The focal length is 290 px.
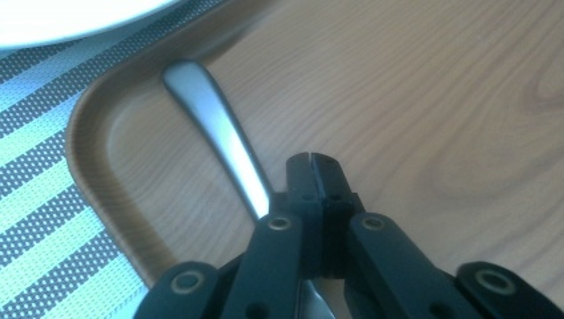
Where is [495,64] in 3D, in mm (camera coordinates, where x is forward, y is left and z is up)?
(139, -104, 46)

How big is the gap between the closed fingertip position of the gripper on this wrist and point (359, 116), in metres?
0.038

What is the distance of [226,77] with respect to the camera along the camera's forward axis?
0.418ft

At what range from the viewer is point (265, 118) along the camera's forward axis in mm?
123

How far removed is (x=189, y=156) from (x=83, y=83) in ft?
0.195

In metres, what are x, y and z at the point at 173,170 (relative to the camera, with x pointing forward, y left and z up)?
(0.114, 0.043, -0.004)

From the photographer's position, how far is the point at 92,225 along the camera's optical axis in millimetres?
108

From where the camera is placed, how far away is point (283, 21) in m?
0.138

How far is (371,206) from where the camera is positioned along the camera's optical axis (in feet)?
0.376

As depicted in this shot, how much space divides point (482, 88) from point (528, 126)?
0.086 feet

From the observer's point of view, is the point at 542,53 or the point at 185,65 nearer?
the point at 185,65

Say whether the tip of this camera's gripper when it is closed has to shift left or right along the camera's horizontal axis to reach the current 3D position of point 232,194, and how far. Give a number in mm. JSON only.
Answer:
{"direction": "left", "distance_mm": 29}

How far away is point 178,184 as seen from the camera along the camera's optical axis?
0.112 metres

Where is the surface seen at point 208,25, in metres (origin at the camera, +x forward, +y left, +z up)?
(0.128, 0.033, 0.059)

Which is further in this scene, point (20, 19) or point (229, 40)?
point (229, 40)

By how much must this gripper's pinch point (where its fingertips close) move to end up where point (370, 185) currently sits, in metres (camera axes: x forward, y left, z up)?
(0.004, -0.026, -0.003)

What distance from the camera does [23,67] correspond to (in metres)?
0.125

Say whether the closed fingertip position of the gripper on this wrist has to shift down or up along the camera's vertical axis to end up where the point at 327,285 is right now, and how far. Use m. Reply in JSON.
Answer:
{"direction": "down", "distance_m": 0.031}

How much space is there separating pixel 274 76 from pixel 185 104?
1.60 inches

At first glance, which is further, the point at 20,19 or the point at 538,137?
the point at 538,137

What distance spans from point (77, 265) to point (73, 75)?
3.16 inches

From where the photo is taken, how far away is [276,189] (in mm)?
106

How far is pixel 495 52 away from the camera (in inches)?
5.57

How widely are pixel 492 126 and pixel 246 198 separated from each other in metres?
0.114

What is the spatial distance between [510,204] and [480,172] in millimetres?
17
